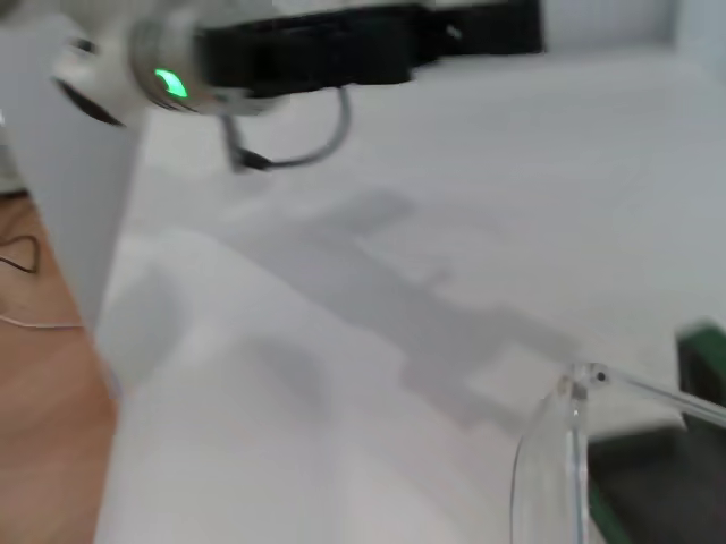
Q1. Estimate, in the real 3D scene, the distance from the wooden floor at (45,375) to point (618,475). (Unit: meters)
A1. 1.306 m

Q2. What's the distance from my viewpoint to the case at (703,346), in meters?
A2. 0.298 m

